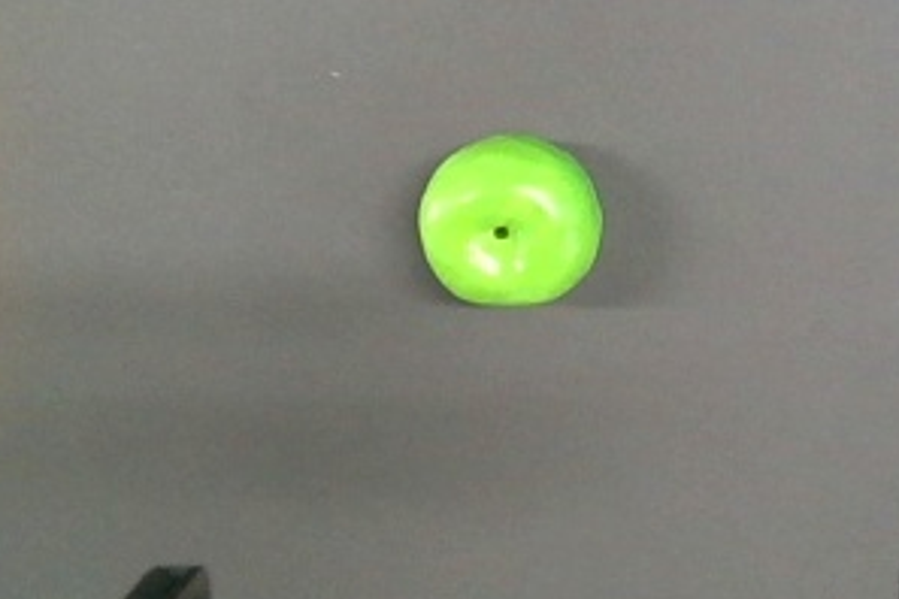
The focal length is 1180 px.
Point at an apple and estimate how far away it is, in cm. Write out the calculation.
Position in the image: (513, 213)
Edge pixels: (419, 219), (600, 219)
Apparent size = 600 − 419 = 181 px
True size ≈ 7.7 cm
Depth = focal length × true size / apparent size = 1180 × 7.7 / 181 = 50.2 cm
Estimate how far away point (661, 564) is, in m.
0.595
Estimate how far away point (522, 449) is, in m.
0.583
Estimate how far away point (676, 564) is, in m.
0.594
